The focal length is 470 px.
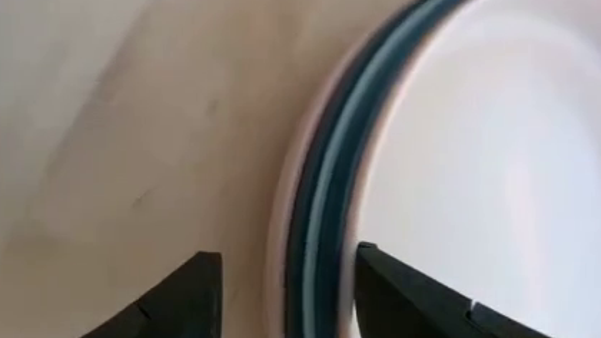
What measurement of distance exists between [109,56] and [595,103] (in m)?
0.182

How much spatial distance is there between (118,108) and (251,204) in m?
0.049

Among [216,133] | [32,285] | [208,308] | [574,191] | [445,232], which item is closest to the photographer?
[208,308]

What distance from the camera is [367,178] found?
0.109 metres

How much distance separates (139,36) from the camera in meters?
0.120

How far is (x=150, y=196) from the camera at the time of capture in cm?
12.3

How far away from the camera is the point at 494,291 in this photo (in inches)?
7.20

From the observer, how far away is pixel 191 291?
0.078 m

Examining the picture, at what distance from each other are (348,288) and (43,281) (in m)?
0.073

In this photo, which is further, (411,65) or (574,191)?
(574,191)

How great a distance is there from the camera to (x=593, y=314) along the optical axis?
20.5cm

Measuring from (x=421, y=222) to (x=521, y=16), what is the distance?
7.6cm

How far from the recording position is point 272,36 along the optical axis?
0.146 metres

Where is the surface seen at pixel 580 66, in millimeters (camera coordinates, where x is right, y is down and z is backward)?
(104, -38, -185)

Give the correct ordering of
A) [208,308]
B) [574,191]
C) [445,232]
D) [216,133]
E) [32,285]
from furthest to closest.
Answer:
[574,191] > [445,232] > [216,133] > [32,285] > [208,308]

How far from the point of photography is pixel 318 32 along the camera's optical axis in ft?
0.517

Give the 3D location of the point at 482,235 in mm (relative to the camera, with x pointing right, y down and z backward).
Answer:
(67, 25, -179)

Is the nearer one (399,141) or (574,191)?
(399,141)

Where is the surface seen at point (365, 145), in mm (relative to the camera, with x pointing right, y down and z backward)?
(15, -5, -110)

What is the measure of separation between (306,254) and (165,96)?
0.194ft

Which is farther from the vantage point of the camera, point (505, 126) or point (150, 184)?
point (505, 126)

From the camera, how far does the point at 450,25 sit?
132mm
